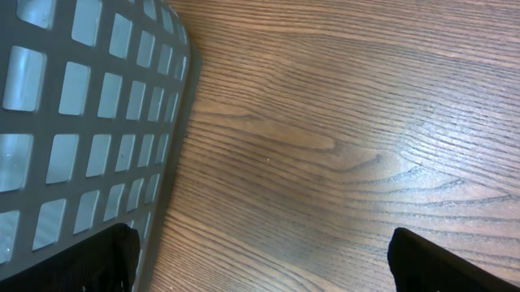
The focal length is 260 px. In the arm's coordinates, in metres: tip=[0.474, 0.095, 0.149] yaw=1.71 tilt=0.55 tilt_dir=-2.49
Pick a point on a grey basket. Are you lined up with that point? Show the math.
Grey basket: pixel (100, 61)
Spot straight below the gripper: (308, 186)
Gap right in the image ≈ -0.094 m
Gap up in the image ≈ 0.079 m
Image right, in the arm's axes = (cos(yaw), sin(yaw)) = (cos(1.71), sin(1.71)) = (-0.139, 0.990)
Image up, in the arm's axes = (-sin(yaw), cos(yaw)) = (-0.990, -0.139)
Move = gap right · image right + gap up · image up = -0.094 · (-0.139, 0.990) + 0.079 · (-0.990, -0.139) = (-0.065, -0.104) m
Goal = tip + move = (0.474, 0.095) + (-0.065, -0.104) = (0.409, -0.009) m
Length of the move = √((-0.065)² + (-0.104)²) = 0.123 m
Lined up (within 0.02 m)? 0.123 ≥ 0.02, so no
